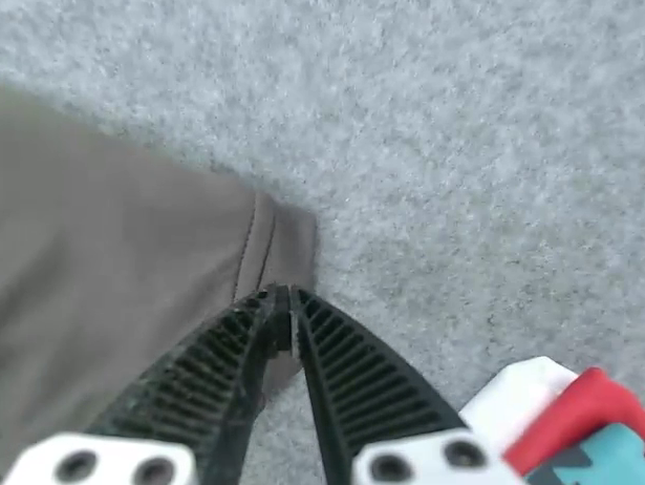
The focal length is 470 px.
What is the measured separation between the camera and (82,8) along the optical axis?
0.151 m

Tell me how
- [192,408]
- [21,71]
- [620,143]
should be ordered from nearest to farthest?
[192,408], [21,71], [620,143]

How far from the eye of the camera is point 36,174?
159 mm

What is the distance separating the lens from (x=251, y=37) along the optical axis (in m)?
0.157

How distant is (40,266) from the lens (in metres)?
0.164

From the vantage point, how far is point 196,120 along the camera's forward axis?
0.160 metres

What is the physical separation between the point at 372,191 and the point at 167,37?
8.5 cm

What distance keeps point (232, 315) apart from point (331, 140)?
7.6 centimetres

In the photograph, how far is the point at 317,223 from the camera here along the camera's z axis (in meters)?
0.169

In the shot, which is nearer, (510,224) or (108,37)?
(108,37)

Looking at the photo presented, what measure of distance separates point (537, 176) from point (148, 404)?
5.86 inches

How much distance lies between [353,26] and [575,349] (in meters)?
0.145

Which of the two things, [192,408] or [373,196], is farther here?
[373,196]

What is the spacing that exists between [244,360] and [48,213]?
0.103m

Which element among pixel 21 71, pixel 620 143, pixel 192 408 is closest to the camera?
pixel 192 408

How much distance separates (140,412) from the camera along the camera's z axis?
0.280 feet

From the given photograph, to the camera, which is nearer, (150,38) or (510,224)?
(150,38)

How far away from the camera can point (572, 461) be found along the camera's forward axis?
0.471 ft

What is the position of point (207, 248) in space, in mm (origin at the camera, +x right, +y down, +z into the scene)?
(-41, 2, 168)

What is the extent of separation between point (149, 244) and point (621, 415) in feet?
0.536

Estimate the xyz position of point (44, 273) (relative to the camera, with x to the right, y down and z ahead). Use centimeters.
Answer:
(-9.6, 1.1, 16.4)

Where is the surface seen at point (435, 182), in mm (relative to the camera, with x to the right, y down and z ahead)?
(40, -22, 170)

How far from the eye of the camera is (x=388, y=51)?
0.529 feet
